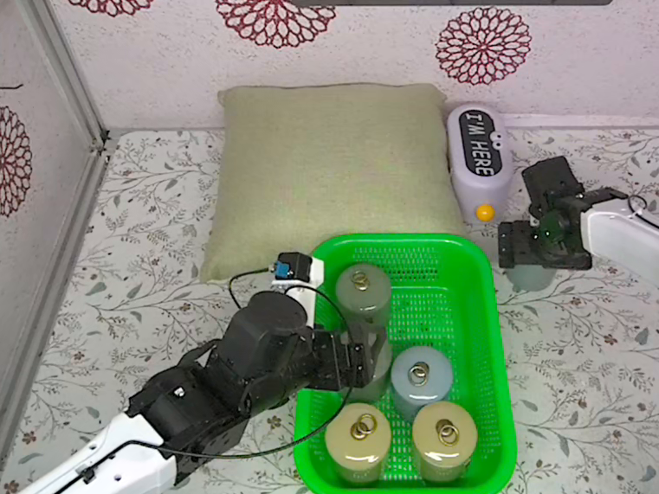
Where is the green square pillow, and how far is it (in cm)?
(362, 160), 101.9 cm
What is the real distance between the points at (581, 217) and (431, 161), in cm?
34.6
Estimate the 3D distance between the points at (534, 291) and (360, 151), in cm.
35.3
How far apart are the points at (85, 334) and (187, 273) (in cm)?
17.2
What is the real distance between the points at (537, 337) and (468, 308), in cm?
11.1
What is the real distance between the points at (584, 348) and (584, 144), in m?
0.430
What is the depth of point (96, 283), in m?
1.032
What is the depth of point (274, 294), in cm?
61.4
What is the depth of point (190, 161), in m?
1.195
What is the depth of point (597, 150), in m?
1.222
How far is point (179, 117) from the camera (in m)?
1.259
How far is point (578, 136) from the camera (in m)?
1.244
